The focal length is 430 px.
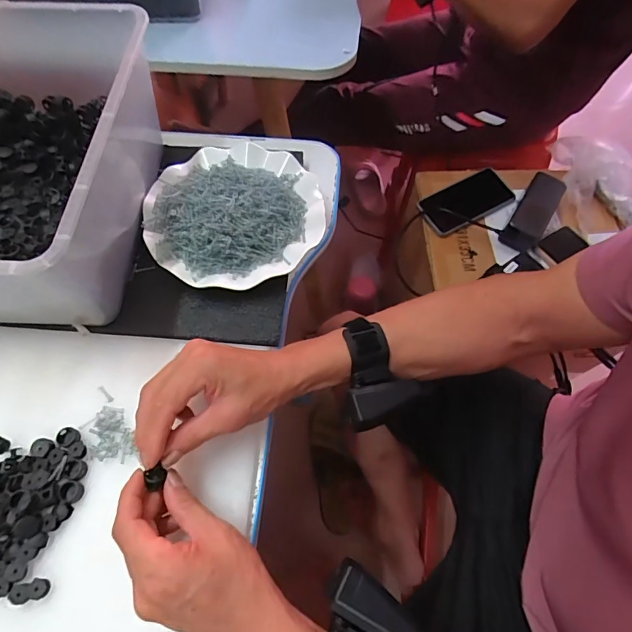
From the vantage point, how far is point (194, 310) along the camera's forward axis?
1.392ft

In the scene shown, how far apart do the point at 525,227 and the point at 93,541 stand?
0.69 meters

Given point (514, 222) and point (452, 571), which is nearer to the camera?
point (452, 571)

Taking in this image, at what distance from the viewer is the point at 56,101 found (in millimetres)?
479

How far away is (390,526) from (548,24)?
2.631 feet

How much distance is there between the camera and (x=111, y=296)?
403 millimetres

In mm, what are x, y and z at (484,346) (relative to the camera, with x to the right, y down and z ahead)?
(155, 28, 393)

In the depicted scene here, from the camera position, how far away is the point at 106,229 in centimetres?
43.1

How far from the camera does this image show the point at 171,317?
424mm

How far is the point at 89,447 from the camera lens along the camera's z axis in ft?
1.22

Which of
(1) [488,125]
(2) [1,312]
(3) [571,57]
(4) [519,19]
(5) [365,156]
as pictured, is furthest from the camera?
(5) [365,156]

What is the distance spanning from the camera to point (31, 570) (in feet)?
1.08

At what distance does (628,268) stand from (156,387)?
0.36m

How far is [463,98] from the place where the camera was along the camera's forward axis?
0.72m

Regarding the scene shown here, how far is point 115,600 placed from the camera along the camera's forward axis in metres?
0.33

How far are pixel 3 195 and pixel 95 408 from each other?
0.28 m

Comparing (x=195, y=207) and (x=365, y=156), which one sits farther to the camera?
(x=365, y=156)

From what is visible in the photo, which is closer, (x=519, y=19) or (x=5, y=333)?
(x=5, y=333)

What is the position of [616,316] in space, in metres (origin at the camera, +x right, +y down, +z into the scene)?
(0.225, 0.000, 0.322)

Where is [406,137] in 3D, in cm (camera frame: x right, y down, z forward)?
(18.1, -35.9, 86.4)

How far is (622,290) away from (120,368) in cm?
42.5

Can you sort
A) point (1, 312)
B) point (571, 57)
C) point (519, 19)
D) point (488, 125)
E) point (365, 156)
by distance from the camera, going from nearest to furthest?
point (1, 312) < point (519, 19) < point (571, 57) < point (488, 125) < point (365, 156)

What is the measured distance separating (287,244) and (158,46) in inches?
16.54
